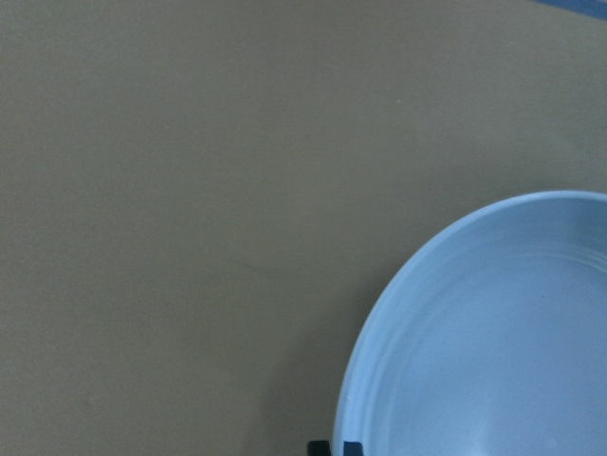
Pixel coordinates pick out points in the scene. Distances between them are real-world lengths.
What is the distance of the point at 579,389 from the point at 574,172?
4.22 inches

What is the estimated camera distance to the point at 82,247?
18.7cm

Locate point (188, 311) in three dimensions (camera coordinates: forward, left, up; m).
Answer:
(0.192, 0.050, -0.035)

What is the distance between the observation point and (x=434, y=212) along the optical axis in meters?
0.213

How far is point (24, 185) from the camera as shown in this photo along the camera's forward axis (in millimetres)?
185

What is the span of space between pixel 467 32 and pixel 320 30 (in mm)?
76

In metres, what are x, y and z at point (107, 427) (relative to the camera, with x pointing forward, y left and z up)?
(0.183, 0.082, -0.082)

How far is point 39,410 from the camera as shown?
0.589 feet

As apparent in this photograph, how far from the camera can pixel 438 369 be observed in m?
0.191

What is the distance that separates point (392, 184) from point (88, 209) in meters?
0.136

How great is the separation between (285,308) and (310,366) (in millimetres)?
28

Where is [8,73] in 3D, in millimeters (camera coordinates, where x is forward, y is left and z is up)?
(187, 126, 67)

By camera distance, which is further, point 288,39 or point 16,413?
point 288,39

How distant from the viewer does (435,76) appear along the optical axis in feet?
0.718

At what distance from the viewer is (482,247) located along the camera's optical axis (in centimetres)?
19.2

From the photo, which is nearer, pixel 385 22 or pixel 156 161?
pixel 156 161

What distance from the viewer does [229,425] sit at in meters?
0.191

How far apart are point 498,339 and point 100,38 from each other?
0.222 metres

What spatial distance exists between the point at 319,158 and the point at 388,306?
0.075 m

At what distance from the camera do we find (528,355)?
198 millimetres
